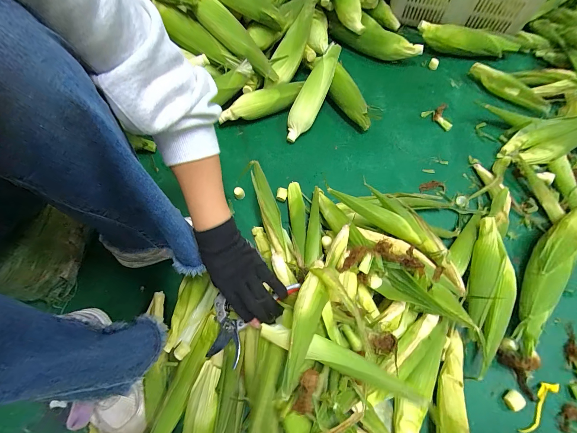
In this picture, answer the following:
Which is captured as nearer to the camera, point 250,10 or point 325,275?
point 325,275

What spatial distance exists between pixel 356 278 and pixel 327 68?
1.702 feet

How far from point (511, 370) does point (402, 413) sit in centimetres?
21.6

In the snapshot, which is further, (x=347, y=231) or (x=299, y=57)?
(x=299, y=57)

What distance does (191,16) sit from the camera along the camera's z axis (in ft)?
2.085

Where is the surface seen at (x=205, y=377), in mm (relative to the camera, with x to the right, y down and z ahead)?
(-124, 240, 402)

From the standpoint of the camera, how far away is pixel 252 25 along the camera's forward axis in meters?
0.675

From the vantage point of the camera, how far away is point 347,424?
347mm

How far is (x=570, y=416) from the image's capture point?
1.437ft

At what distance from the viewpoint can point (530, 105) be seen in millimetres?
707

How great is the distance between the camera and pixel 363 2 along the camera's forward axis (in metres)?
0.799

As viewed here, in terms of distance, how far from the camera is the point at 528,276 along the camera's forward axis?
50.3 cm

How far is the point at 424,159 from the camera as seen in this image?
2.146 ft

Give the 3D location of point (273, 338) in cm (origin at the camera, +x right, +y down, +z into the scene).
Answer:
(-2.1, 16.6, 36.7)

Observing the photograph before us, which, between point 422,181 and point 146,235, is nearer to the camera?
point 146,235

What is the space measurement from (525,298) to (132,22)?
2.287 ft

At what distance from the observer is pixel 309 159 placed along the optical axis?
666 mm

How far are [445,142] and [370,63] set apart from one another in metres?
0.338

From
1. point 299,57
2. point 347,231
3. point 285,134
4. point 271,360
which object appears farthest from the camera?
point 299,57

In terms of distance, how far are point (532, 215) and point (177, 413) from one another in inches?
30.83

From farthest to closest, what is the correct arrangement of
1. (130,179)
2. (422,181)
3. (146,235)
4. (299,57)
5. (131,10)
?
(299,57)
(422,181)
(146,235)
(130,179)
(131,10)

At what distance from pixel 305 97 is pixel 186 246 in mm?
466

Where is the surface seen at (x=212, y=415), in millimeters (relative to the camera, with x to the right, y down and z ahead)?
(-109, 285, 385)
